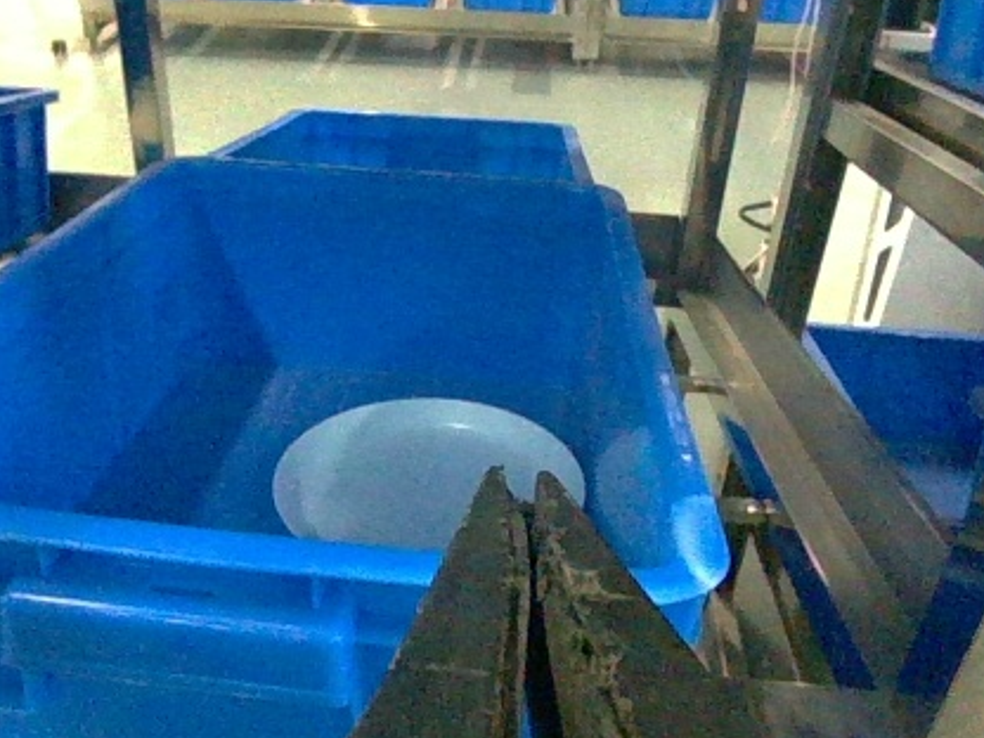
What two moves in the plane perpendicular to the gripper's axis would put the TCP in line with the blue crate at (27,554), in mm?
left 130 mm / down 140 mm
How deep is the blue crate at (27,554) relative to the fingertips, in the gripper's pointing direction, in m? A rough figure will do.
0.13 m
